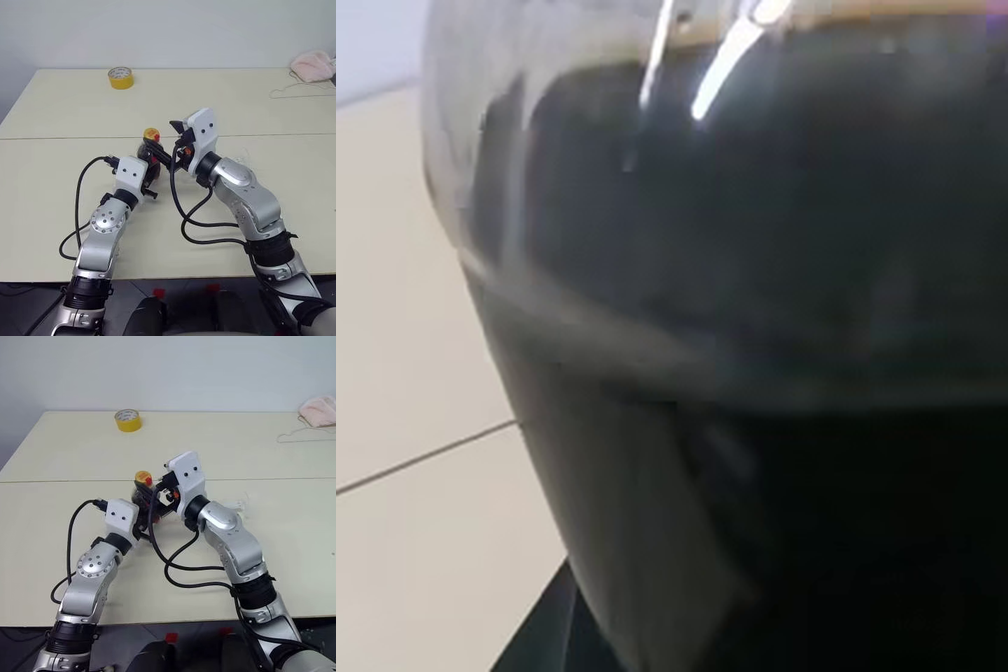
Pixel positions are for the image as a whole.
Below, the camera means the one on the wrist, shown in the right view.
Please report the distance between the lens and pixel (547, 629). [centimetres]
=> Pixel (547, 629) sits 7.4 centimetres from the camera.
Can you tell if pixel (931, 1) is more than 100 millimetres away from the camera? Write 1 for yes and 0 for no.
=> 0
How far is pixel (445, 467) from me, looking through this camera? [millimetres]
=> The camera sees pixel (445, 467) at a depth of 242 millimetres.
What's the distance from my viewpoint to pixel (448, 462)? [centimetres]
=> Pixel (448, 462) is at a depth of 24.4 centimetres.
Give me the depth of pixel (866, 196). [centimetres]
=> The z-distance from the camera to pixel (866, 196) is 5.8 centimetres.
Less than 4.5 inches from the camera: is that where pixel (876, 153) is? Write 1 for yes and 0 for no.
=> 1
